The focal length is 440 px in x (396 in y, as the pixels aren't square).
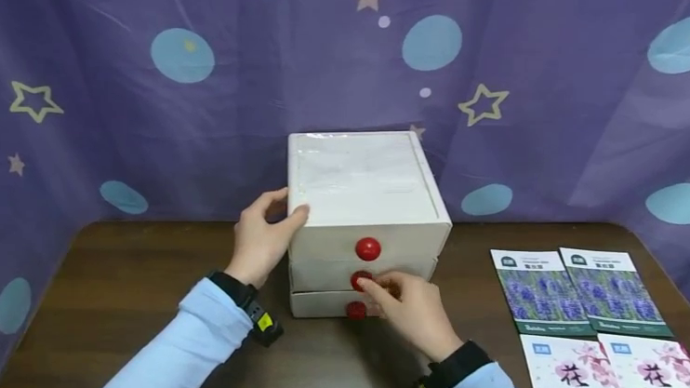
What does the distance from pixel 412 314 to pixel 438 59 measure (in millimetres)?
349

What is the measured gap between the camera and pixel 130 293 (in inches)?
25.08

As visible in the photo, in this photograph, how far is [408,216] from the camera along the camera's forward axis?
50.7 cm

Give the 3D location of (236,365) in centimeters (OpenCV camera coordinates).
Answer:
(-14.6, 25.7, 55.8)

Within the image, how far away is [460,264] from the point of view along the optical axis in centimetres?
73.8

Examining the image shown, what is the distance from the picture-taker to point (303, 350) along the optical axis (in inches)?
23.12

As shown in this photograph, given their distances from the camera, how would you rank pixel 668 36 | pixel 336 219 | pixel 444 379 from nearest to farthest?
pixel 444 379, pixel 336 219, pixel 668 36

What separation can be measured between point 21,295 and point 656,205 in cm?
101.3

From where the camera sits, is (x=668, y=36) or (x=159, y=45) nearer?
(x=159, y=45)

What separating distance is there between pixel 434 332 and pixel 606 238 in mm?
507

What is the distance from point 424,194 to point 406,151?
0.308 ft

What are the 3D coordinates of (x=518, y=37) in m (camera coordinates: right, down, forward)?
(0.205, -0.206, 0.559)

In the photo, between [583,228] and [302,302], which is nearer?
[302,302]

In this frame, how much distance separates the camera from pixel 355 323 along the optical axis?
2.015 ft

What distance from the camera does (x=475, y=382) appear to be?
16.21 inches

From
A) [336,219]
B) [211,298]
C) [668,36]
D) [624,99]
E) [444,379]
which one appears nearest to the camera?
[211,298]

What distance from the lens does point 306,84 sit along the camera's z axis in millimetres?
580

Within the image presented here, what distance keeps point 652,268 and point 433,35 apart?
56.7cm

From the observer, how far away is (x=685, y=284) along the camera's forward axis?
759mm

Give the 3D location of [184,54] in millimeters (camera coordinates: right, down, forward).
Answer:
(-194, -185, 528)

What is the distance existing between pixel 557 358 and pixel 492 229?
10.72 inches

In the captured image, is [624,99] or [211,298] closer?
[211,298]

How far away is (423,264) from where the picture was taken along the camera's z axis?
1.830 ft
